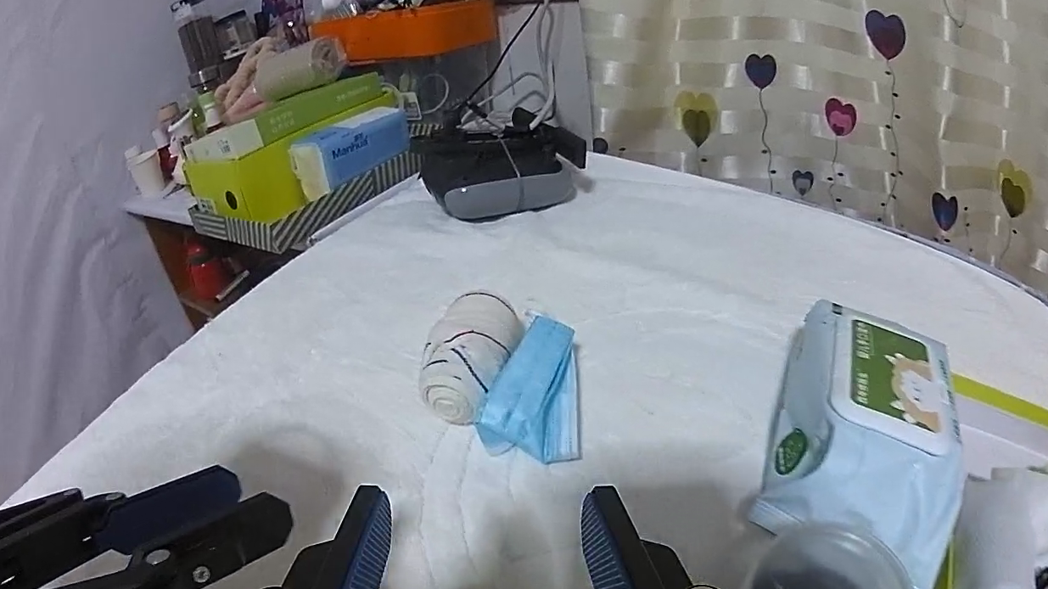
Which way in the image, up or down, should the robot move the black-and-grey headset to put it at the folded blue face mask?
Down.
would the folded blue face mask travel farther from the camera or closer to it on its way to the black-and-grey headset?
Farther.
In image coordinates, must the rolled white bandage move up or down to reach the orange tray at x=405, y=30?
Up.
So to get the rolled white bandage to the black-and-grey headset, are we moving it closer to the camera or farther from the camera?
Farther.
